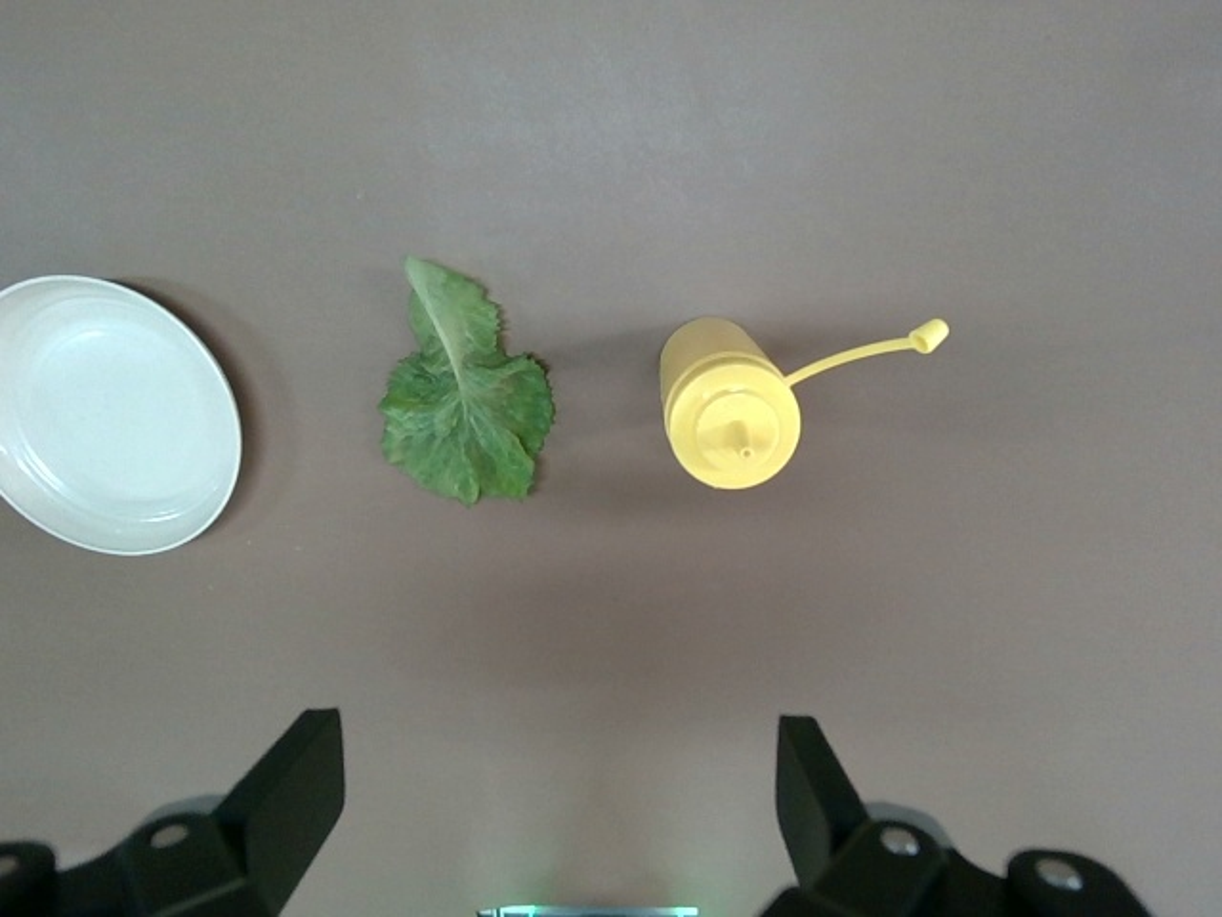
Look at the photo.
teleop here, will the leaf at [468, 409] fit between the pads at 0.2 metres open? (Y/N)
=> Y
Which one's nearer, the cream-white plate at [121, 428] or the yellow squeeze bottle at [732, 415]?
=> yellow squeeze bottle
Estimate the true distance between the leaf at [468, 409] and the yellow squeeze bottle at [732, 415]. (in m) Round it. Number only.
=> 0.22
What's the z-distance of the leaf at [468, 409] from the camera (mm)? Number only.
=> 494
